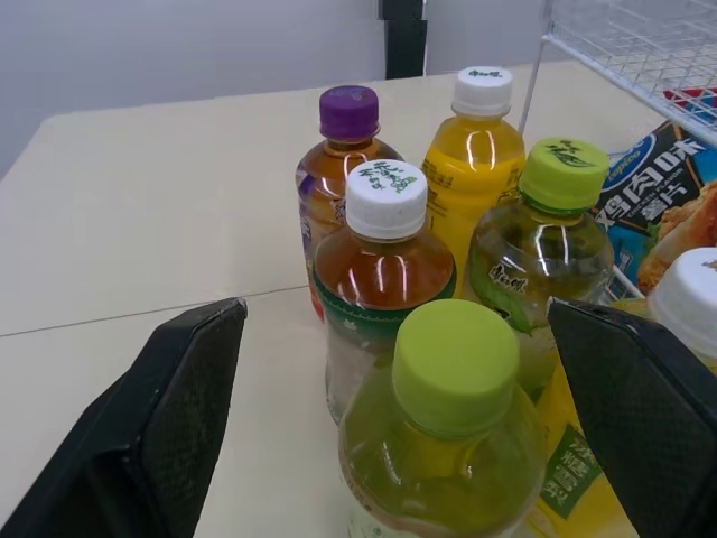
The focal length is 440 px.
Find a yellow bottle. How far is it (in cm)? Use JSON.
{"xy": [474, 163], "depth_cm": 23.0}
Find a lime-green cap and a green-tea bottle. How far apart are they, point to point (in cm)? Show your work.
Lime-green cap: pixel (456, 348), depth ≈ 10.7 cm
Green-tea bottle: pixel (441, 448), depth ≈ 11.3 cm
Difference in the image plane ≈ 2.7 cm
Depth difference = 11.3 - 10.7 = 0.6 cm
Distance = √(difference in the image plane² + depth difference²) = √(2.7² + 0.6²) = 2.8 cm
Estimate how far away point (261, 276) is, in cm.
35.3
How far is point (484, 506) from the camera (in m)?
0.115
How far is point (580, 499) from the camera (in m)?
0.154
